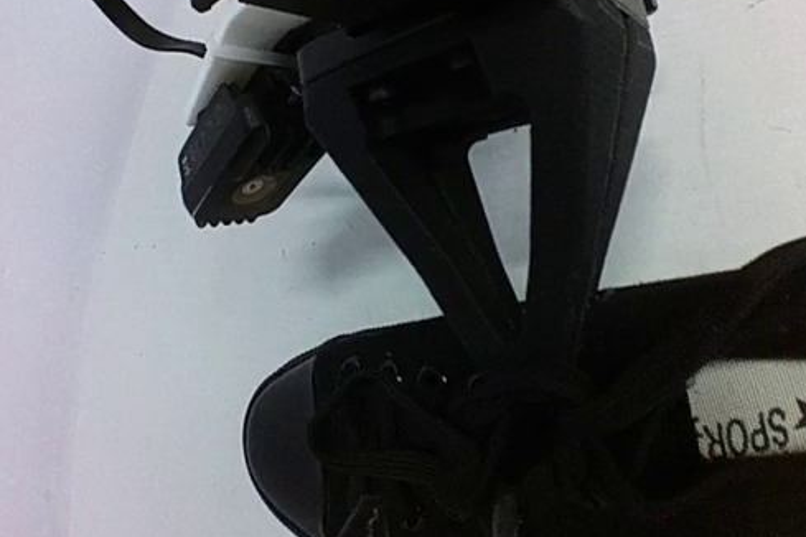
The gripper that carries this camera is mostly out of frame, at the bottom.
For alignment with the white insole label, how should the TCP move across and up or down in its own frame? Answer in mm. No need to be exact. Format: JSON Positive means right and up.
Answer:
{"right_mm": 71, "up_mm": 2}
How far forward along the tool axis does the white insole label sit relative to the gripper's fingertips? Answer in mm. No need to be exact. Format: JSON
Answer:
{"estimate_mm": 21}
